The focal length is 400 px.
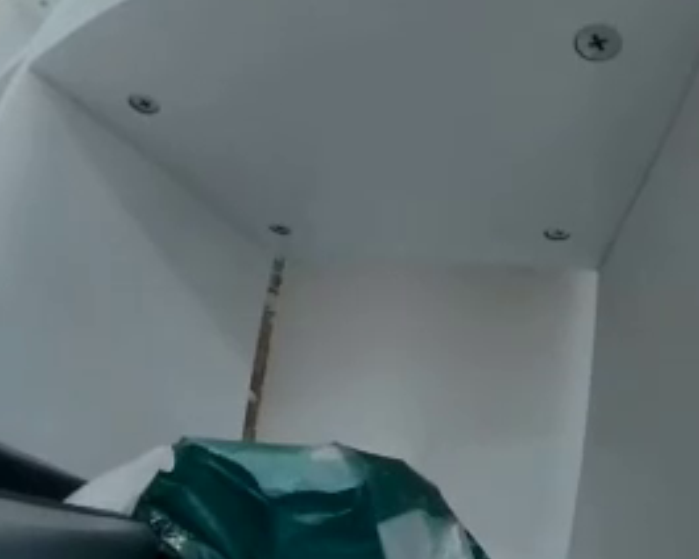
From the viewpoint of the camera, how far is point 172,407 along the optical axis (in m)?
0.236

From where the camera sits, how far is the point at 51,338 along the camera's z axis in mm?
168

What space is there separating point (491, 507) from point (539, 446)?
5.2 centimetres

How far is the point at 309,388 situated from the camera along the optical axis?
296 mm

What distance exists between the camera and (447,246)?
26.5 centimetres

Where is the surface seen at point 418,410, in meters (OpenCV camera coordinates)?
(0.047, 0.089, 0.260)

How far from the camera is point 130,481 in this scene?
4.64 inches

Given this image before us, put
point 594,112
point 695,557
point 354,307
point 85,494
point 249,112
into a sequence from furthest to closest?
point 354,307
point 249,112
point 594,112
point 85,494
point 695,557

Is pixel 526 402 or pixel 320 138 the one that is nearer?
pixel 320 138

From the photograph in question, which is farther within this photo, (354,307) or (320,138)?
(354,307)

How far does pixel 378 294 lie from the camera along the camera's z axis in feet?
0.990

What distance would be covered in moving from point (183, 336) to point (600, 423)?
0.842 ft

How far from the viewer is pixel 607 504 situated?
0.138m

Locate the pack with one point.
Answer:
(280, 520)

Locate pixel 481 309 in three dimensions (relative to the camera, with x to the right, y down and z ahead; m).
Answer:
(0.091, 0.019, 0.268)

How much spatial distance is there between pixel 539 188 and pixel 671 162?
0.067 metres

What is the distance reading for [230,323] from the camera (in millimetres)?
295
